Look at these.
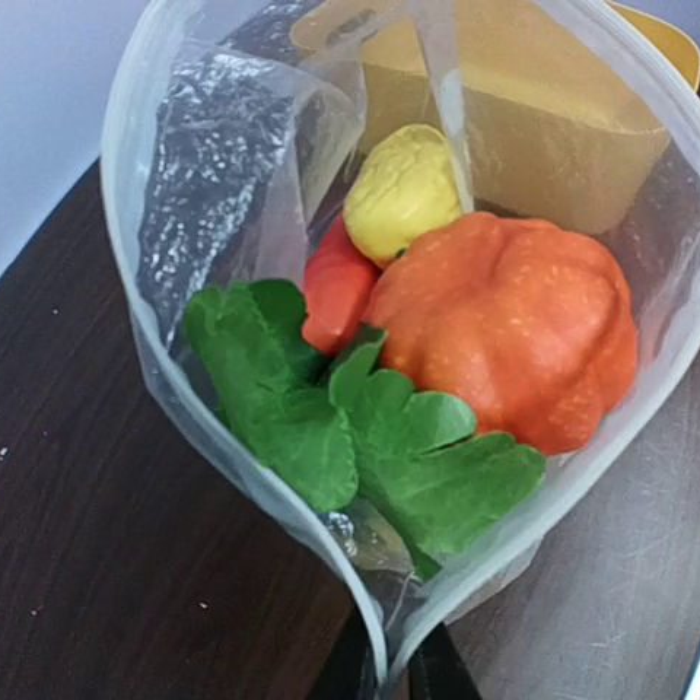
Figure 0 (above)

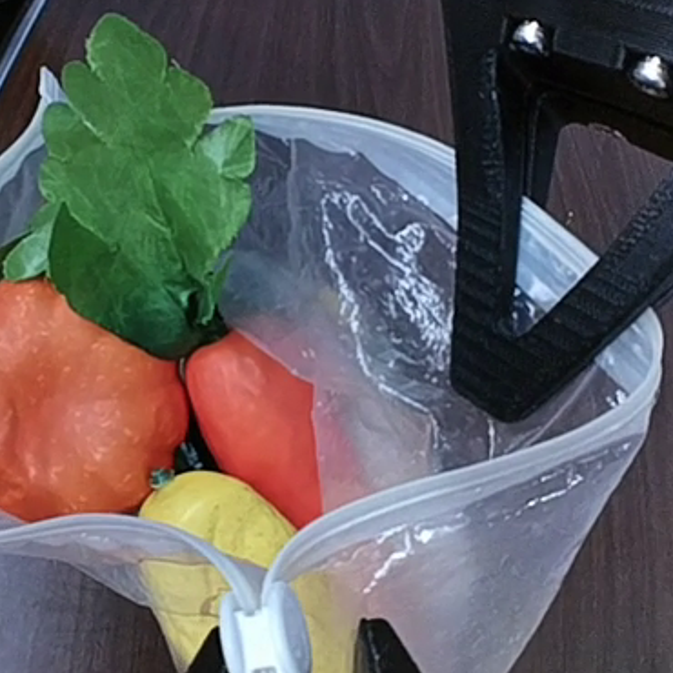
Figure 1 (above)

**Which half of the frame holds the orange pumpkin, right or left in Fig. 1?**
Left.

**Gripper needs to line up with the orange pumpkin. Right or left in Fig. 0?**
Right.

